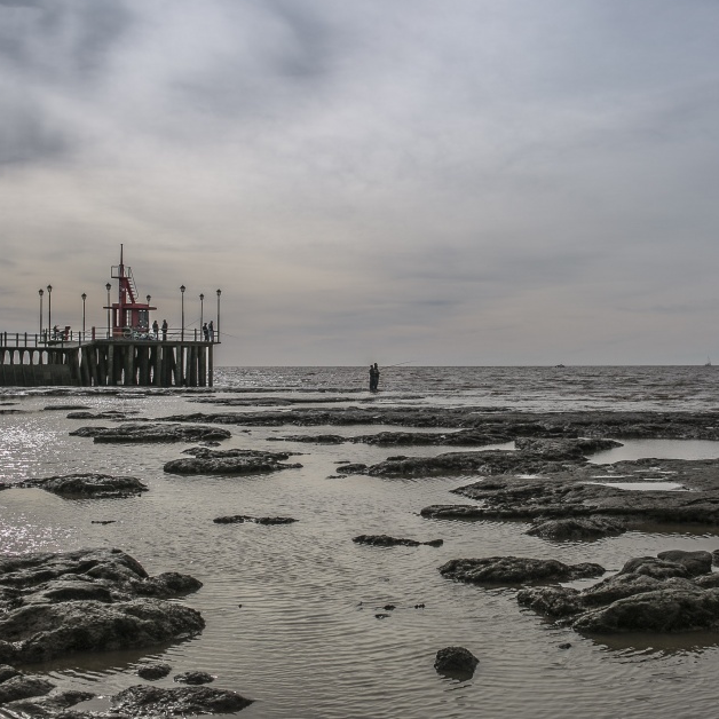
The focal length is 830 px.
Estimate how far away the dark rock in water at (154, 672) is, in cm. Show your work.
Edges: (136, 671), (170, 671)
Actual size ≈ 27.1 cm
Apparent size = 170 − 136 = 34 px
Depth = focal length × actual size / apparent size = 830 × 27.1 / 34 = 661.6 cm
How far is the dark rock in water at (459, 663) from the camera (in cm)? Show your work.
Edges: (433, 663), (479, 663)
Actual size ≈ 37.0 cm
Apparent size = 479 − 433 = 46 px
Depth = focal length × actual size / apparent size = 830 × 37.0 / 46 = 667.6 cm
